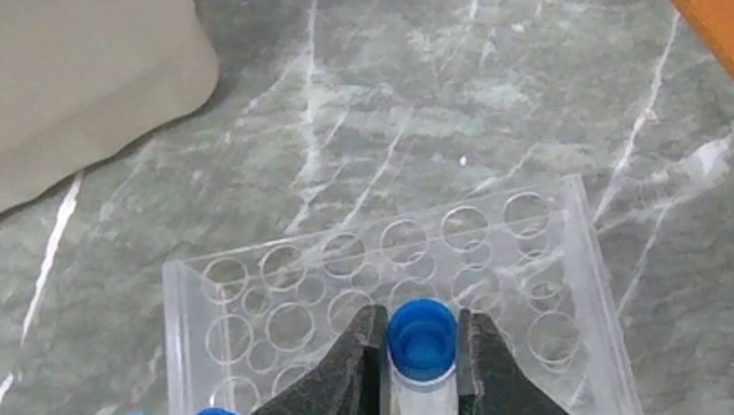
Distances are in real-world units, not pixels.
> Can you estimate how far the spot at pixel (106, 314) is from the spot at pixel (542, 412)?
I'd say 22.9 centimeters.
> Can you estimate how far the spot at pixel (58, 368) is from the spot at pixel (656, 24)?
I'd say 24.7 centimeters.
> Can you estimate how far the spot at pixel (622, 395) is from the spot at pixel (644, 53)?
I'd say 12.4 centimeters.
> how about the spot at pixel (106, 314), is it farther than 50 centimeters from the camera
nope
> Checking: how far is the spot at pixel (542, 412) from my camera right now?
9.2 centimeters from the camera.
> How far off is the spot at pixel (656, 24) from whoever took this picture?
28.0 centimeters or so.
